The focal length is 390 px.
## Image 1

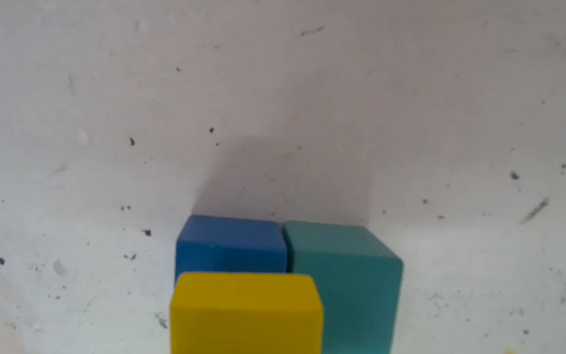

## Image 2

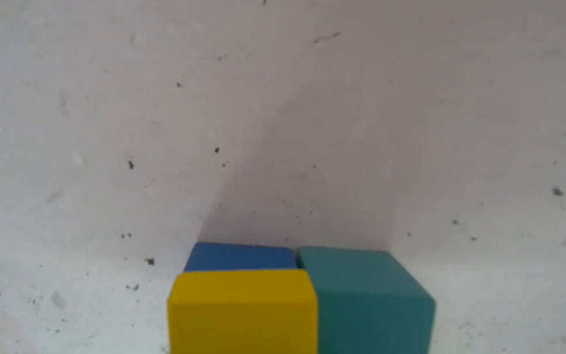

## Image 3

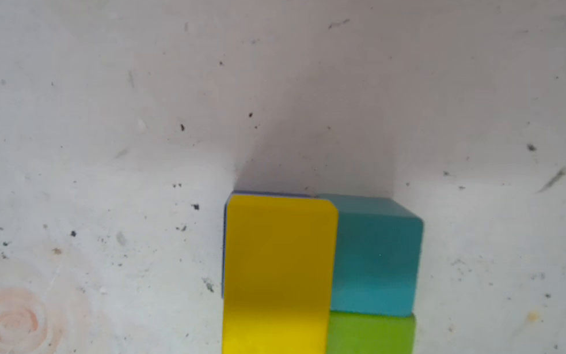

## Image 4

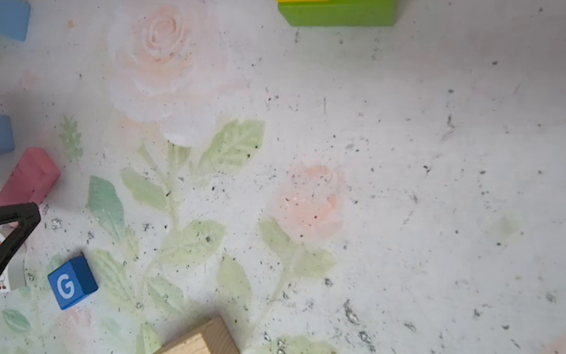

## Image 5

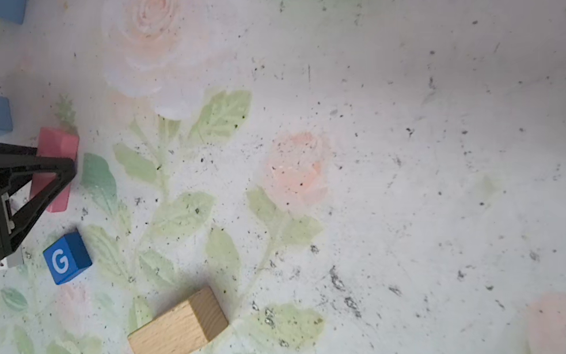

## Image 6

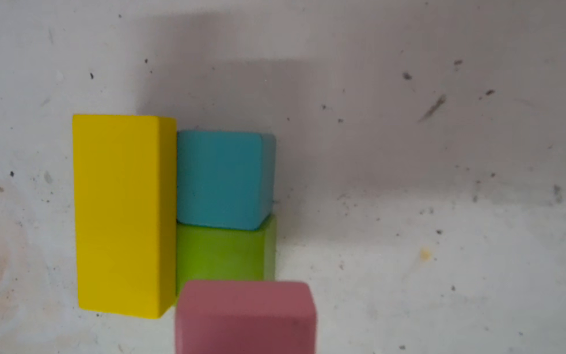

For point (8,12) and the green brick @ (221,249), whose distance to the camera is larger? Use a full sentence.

Given point (8,12) and the green brick @ (221,249), the farther one from the lens is point (8,12).

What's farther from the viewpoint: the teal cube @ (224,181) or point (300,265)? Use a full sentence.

In terms of distance to the camera, between the teal cube @ (224,181) and point (300,265) the larger belongs to point (300,265).

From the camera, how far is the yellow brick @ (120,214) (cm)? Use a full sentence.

Looking through the camera, the yellow brick @ (120,214) is about 11.6 centimetres away.

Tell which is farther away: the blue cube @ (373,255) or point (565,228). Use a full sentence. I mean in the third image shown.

Comparing the blue cube @ (373,255) with point (565,228), the object at greater depth is point (565,228).

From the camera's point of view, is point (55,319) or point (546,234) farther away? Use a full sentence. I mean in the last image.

Of point (546,234) and point (55,319), the one with the larger depth is point (55,319).

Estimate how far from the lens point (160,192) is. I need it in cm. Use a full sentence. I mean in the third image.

Relative to the camera, point (160,192) sits at a depth of 14.7 centimetres.

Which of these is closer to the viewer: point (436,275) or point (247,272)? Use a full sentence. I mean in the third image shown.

Looking at point (436,275) and point (247,272), what sits nearer the lens is point (247,272).

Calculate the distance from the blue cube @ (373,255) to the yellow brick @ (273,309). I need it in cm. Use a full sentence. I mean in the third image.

The estimated distance from the yellow brick @ (273,309) to the blue cube @ (373,255) is 3.6 centimetres.

